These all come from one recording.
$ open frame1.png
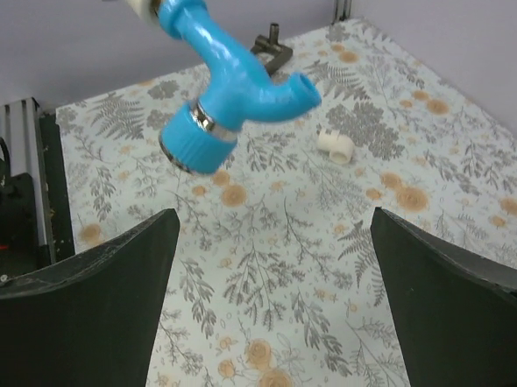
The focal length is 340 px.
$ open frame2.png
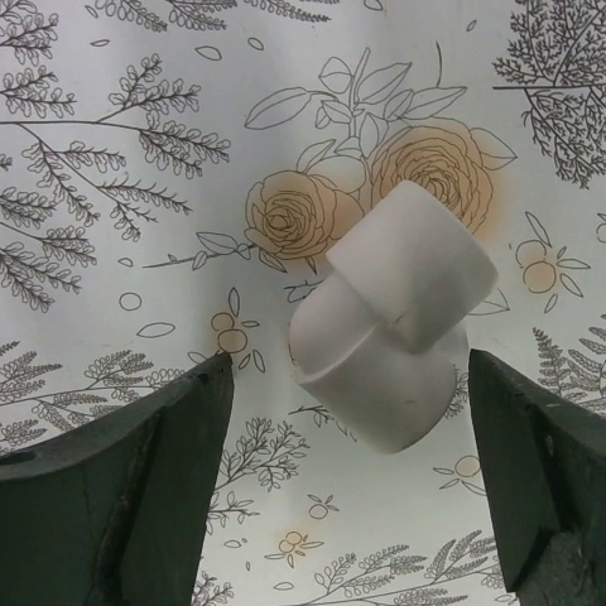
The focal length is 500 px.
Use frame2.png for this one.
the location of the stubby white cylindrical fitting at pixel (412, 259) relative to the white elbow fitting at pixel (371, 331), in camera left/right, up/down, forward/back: 0.9 cm right, 1.7 cm up and 0.2 cm back
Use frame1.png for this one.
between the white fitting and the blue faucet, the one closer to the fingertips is the blue faucet.
